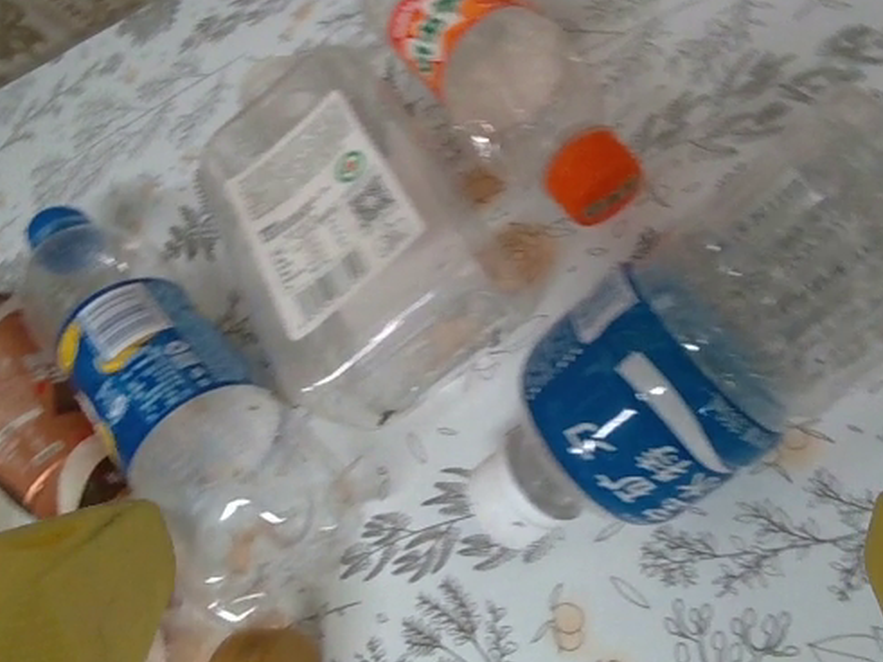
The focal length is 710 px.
Scanning the image right to left, which of the orange-capped bottle at (515,89) or the blue-capped bottle at (250,495) would the arm reach last?
Answer:
the blue-capped bottle
If you listed the objects in the order a Hebrew reader scans a line, which comes first, the orange-capped bottle at (515,89) or the blue-capped bottle at (250,495)?
Answer:
the orange-capped bottle
